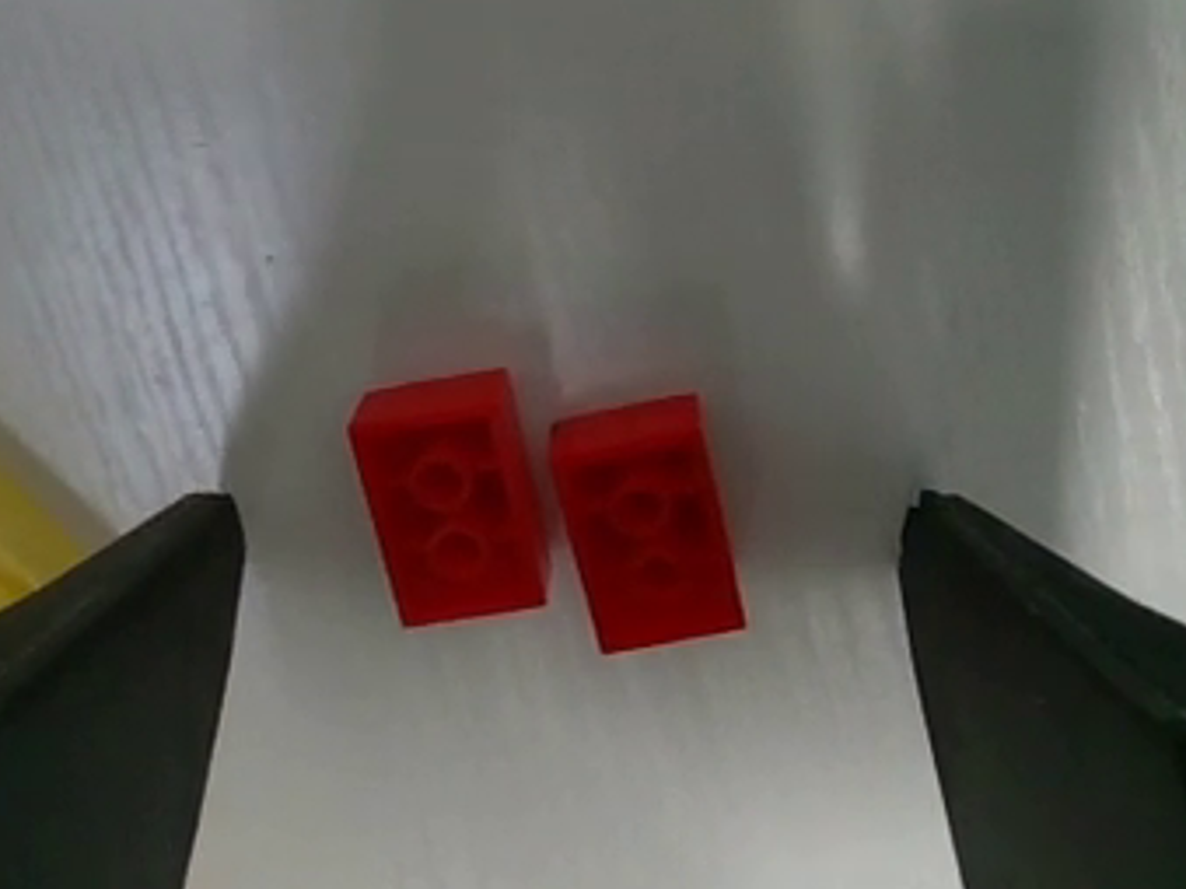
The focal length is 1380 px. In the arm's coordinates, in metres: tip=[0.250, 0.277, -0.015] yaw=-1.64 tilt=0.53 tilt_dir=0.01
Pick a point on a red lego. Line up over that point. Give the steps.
Red lego: at (631, 470)
Going straight down, the gripper lands at: (566, 528)
Offset right in the picture ≈ 0.006 m
Offset up in the picture ≈ 0.009 m
Picture right, in the arm's axes = (cos(yaw), sin(yaw)) = (cos(-1.64), sin(-1.64)) = (-0.069, -0.998)
Picture up, in the arm's axes = (-sin(yaw), cos(yaw)) = (0.998, -0.069)
Move = offset right * picture right + offset up * picture up = 0.006 * (-0.069, -0.998) + 0.009 * (0.998, -0.069) = (0.009, -0.007) m
New position = tip + move = (0.250, 0.277) + (0.009, -0.007) = (0.259, 0.270) m
Length of the move = sqrt(0.009^2 + (-0.007)^2) = 0.011 m
Already lined up (within 0.02 m)? 0.011 < 0.02, so yes
